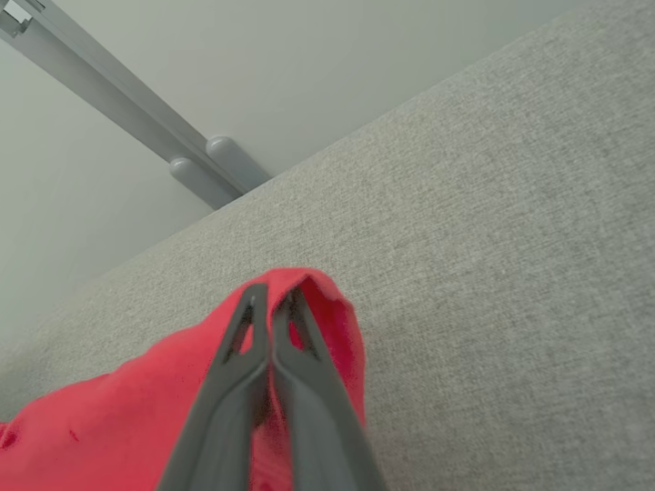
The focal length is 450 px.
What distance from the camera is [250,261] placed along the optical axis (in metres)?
0.242

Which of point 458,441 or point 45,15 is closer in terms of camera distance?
point 458,441

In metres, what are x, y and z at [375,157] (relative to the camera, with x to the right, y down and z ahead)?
(0.024, -0.045, 0.241)

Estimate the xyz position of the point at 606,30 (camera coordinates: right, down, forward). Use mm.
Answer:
(120, -93, 214)

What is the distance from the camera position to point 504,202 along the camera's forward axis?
0.619 feet

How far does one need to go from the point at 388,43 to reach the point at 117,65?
0.302 m

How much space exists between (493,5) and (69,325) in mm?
516

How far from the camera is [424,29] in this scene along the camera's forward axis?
20.12 inches

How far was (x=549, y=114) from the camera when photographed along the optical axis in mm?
203

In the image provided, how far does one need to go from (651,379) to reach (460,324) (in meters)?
0.055

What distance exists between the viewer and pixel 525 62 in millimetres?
226

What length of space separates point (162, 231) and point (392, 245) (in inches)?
23.44

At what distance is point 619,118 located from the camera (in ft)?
0.609

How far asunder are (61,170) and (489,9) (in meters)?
0.565

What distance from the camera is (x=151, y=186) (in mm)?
640

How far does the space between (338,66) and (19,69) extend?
36.6 centimetres

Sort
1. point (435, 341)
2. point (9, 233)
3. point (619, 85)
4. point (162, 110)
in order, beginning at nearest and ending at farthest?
1. point (435, 341)
2. point (619, 85)
3. point (162, 110)
4. point (9, 233)

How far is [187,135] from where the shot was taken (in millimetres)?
569

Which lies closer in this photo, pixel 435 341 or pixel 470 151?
pixel 435 341

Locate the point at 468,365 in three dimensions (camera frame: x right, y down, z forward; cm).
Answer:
(4.7, 4.1, 16.0)

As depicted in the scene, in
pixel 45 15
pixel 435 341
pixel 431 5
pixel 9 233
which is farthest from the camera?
pixel 9 233

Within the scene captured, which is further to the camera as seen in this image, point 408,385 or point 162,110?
point 162,110

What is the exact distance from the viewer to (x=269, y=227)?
9.94 inches
